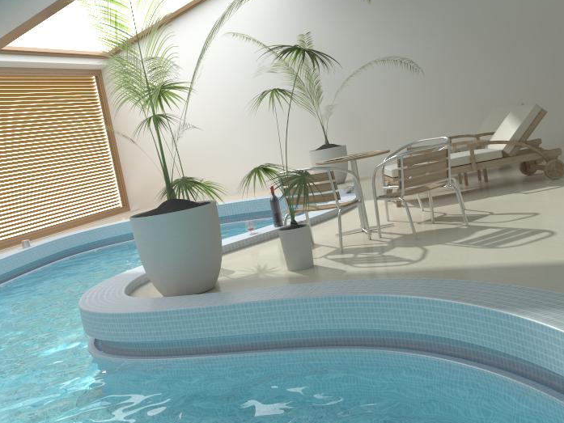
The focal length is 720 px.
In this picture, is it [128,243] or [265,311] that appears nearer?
[265,311]

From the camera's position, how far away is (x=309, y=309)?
4262 mm

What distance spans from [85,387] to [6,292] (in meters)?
4.88

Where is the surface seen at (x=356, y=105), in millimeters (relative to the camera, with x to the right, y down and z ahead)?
(1361, -1938, 13203)

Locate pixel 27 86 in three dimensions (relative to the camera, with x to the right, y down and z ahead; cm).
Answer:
(-466, -230, 1314)

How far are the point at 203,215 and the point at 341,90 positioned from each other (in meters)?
8.54

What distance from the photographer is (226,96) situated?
14.1 metres

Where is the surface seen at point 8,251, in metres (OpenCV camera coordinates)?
(-3.95, 0.58, 10.30)

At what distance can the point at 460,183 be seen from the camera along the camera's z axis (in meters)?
9.22

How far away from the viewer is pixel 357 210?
8.45 metres

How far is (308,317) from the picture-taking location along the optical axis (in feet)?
14.0

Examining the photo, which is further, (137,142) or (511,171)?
(137,142)

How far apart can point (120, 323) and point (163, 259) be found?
59cm

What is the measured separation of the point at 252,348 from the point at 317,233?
2.82 metres

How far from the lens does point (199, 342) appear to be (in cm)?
466

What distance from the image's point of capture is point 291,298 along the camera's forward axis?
430cm

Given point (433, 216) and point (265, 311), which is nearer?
point (265, 311)

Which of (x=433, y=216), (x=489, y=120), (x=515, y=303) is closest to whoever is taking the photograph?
(x=515, y=303)

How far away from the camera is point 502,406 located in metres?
3.08

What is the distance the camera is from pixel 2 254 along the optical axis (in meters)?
10.1

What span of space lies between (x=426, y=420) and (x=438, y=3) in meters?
10.6

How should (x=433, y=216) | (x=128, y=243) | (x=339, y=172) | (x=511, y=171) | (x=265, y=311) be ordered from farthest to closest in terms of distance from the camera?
(x=339, y=172)
(x=128, y=243)
(x=511, y=171)
(x=433, y=216)
(x=265, y=311)

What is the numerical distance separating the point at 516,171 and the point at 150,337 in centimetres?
643
